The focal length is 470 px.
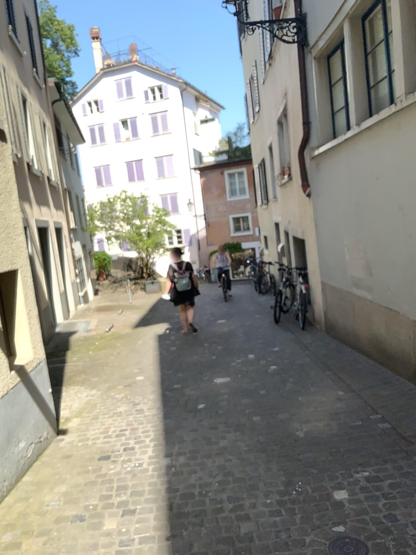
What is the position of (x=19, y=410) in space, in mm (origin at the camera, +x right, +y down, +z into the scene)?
(-1414, 999, 3479)

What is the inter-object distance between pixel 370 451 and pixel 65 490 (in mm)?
2073

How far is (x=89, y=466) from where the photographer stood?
11.2 feet

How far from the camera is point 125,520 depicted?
267 cm

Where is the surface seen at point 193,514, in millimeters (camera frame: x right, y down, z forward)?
(-91, 1360, 2664)

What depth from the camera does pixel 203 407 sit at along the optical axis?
4426 mm

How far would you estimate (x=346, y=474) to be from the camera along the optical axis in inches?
114

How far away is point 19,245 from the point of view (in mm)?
3838

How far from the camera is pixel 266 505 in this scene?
105 inches

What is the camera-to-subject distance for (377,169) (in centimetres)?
448

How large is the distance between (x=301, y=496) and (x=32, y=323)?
105 inches

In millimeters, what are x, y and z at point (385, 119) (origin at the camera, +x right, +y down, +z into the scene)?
(1614, -1428, 4250)

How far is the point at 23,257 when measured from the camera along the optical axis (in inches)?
154

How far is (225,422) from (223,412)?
0.27 meters

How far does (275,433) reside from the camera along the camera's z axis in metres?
3.63

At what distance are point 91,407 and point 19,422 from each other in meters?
1.36

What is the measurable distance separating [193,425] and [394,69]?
11.7 ft
